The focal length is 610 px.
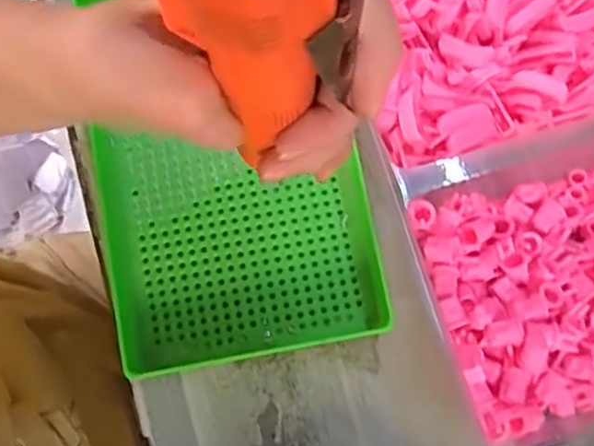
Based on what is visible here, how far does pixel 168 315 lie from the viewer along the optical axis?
352mm

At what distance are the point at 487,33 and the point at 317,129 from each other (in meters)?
0.212

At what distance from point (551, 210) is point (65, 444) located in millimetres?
296

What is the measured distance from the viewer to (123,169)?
1.224 feet

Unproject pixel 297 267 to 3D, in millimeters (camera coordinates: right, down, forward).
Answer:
(0, 28, 359)

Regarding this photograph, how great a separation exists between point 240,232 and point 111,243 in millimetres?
77

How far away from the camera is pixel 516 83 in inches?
14.21

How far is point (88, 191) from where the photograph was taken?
375 millimetres

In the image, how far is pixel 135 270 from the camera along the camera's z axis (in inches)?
14.10

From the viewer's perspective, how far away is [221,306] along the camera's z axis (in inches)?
13.91

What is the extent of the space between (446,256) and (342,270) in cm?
6.3

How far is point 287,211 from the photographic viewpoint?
367mm

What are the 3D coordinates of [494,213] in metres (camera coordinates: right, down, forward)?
(0.111, -0.004, 0.345)

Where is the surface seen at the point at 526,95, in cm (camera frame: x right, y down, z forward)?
(13.3, -7.2, 35.9)

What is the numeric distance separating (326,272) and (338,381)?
6.4 centimetres

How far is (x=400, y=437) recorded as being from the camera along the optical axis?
13.54 inches

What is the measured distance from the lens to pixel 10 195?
3.620 ft
